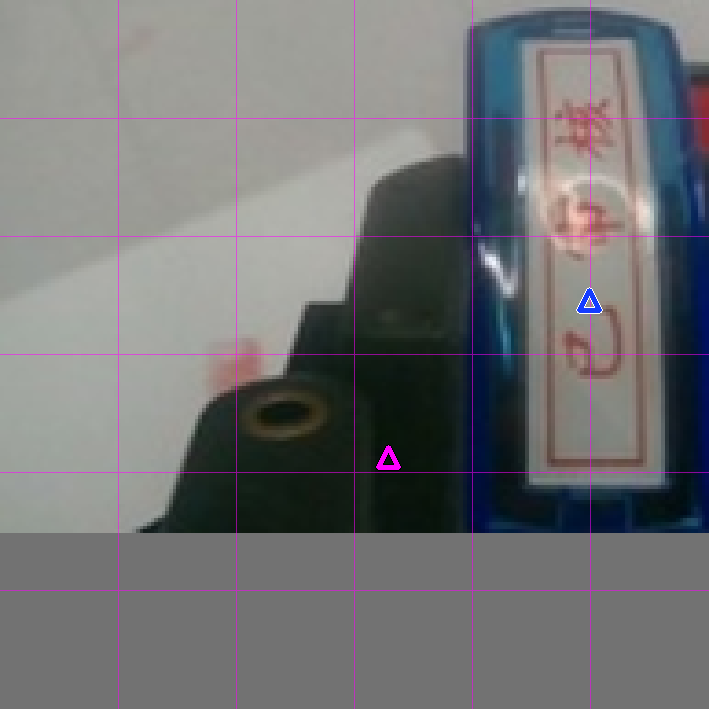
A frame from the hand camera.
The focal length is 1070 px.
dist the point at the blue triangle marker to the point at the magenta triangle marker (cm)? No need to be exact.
2
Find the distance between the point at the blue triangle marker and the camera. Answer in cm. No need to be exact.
9
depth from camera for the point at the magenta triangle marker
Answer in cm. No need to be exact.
8
